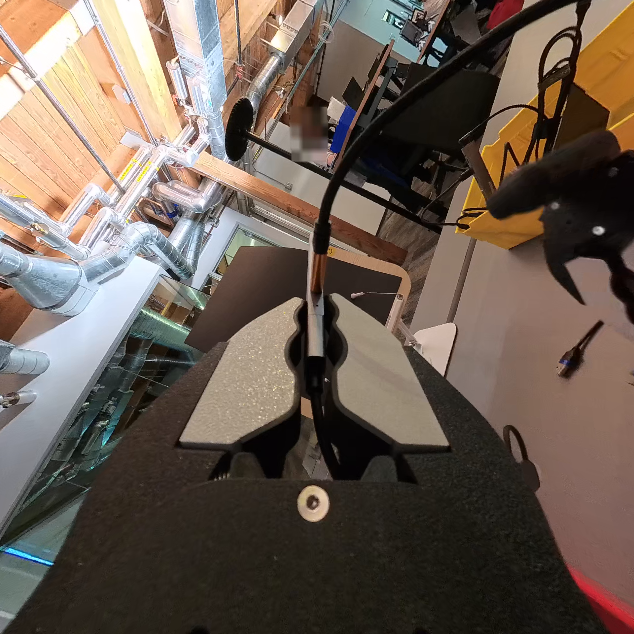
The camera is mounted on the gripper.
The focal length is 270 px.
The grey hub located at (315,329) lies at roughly 11 cm from the camera.
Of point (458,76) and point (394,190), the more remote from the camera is point (394,190).
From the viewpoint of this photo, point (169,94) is 249 cm away.
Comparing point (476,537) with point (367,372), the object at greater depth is point (367,372).
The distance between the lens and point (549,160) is 19 cm.
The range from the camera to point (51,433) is 227 cm.
